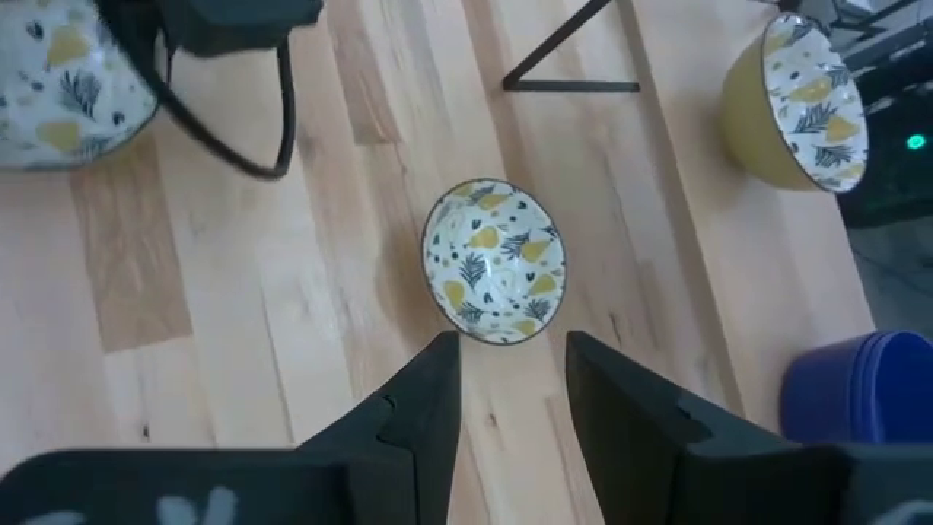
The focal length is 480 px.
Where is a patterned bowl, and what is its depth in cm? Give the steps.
Position in the image: (493, 261)
Edges: (494, 180), (494, 343)
Size in the image = 343 - 180 = 163 px
Actual size ~ 12.0 cm
Depth = focal length * actual size / size in the image = 480 * 12.0 / 163 = 35.3 cm
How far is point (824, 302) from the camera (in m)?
0.360
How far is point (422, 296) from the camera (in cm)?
36.8
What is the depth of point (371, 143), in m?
0.372
